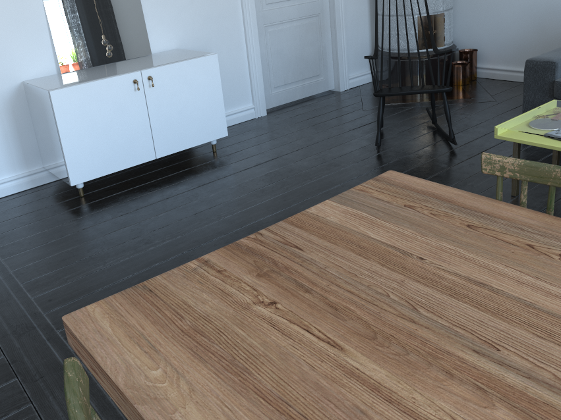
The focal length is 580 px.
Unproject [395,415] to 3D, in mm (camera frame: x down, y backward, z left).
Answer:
(300, -896, -169)

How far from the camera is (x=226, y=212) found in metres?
3.31

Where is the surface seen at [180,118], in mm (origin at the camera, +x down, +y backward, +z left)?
(-634, -3949, 692)

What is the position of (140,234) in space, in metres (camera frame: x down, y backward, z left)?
(0.13, -3.15, 0.76)

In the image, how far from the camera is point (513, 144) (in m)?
3.04

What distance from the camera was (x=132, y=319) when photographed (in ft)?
3.85

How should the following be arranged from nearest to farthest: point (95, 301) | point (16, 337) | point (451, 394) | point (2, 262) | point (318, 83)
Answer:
point (451, 394) < point (16, 337) < point (95, 301) < point (2, 262) < point (318, 83)

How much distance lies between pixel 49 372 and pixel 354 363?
156cm

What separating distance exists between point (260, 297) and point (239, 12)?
12.8 feet

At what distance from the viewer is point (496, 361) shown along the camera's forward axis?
98cm

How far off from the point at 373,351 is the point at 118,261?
211 centimetres

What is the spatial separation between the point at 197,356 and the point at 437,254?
57 centimetres

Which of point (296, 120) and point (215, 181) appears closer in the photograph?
point (215, 181)

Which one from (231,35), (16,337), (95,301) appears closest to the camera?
(16,337)

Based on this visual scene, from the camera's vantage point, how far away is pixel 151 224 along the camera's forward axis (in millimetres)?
3264

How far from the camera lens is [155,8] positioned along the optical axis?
4.19 metres

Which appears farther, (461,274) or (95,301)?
(95,301)

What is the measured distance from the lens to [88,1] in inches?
151

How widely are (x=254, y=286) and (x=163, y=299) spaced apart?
0.63 ft

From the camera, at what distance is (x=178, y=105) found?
391 cm

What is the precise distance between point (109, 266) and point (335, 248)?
5.92 ft

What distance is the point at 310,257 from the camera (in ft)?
4.39
